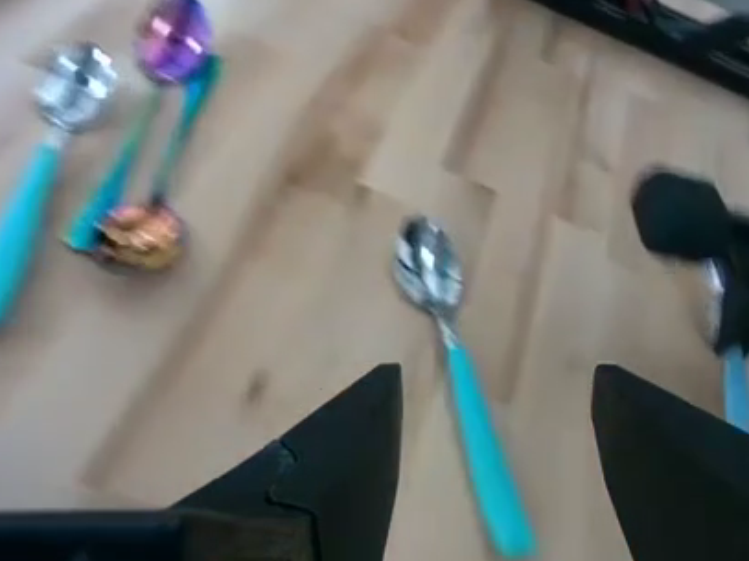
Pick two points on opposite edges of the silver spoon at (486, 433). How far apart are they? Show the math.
Actual size: about 19.9 cm
Edges: (408, 219), (531, 554)
Size in the image = sqrt((531 - 408)^2 + (554 - 219)^2) = 357 px
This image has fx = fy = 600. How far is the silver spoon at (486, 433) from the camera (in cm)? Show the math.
Depth = focal length * actual size / size in the image = 600 * 19.9 / 357 = 33.4 cm
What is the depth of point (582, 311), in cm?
38.3
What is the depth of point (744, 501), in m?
0.062
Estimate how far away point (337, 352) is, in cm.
31.7
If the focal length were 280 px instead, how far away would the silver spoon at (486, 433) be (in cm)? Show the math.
Depth = focal length * actual size / size in the image = 280 * 19.9 / 357 = 15.6 cm
